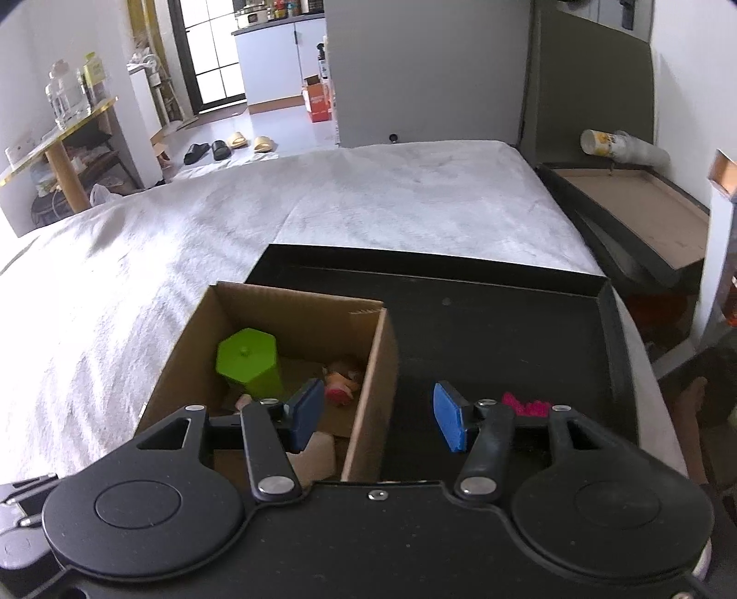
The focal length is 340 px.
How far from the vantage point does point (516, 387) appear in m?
0.26

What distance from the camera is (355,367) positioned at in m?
0.26

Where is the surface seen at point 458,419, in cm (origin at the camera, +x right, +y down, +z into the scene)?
(2.4, 3.1, 9.8)

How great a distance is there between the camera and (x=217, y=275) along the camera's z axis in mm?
334

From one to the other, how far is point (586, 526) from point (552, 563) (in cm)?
1.0

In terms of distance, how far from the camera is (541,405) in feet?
0.80

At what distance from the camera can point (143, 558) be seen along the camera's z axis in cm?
3.3

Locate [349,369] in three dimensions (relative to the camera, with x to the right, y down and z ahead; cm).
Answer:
(-2.2, 4.0, 25.9)

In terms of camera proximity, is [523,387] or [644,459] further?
[523,387]

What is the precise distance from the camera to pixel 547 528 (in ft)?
0.14

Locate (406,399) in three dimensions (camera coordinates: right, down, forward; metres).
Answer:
(0.020, 0.062, 0.253)

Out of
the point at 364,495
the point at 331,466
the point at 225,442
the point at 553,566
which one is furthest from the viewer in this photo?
the point at 331,466

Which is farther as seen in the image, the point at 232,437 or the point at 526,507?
the point at 232,437

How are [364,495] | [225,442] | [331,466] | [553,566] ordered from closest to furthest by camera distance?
[553,566], [364,495], [225,442], [331,466]

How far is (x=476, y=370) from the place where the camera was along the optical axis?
0.870 ft

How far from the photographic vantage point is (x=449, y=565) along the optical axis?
0.04 meters

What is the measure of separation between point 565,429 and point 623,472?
0.02 m

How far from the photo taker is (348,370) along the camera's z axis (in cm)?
25.8

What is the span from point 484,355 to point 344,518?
241mm

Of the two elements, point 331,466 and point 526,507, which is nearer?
point 526,507

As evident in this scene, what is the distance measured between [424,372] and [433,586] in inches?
9.08

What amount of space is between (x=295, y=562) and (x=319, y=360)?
235mm
